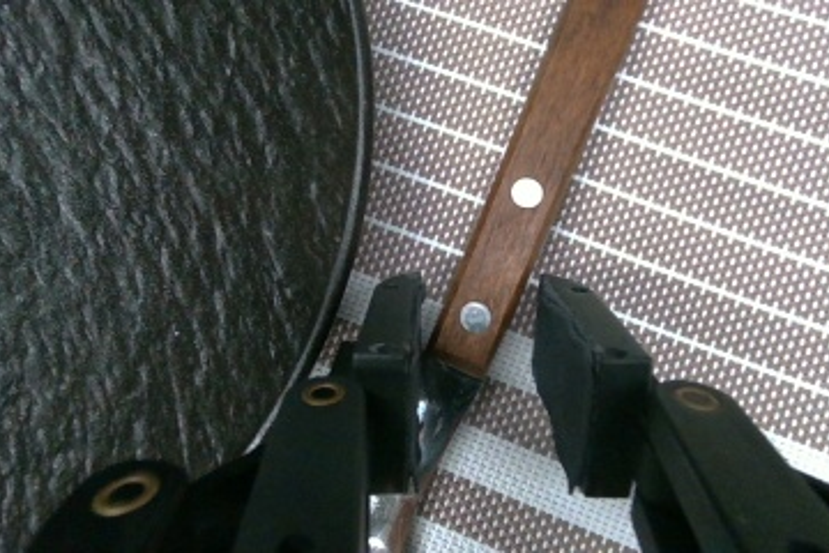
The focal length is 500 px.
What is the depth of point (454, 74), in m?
0.116
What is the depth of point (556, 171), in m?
0.086
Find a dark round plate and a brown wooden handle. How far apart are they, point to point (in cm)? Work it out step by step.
Dark round plate: pixel (157, 125), depth ≈ 10.7 cm
Brown wooden handle: pixel (595, 28), depth ≈ 9.0 cm
Offset in the image plane ≈ 9.0 cm
Depth offset = 10.7 - 9.0 = 1.7 cm
Distance = √(offset in the image plane² + depth offset²) = √(9.0² + 1.7²) = 9.2 cm
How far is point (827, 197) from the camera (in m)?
0.108
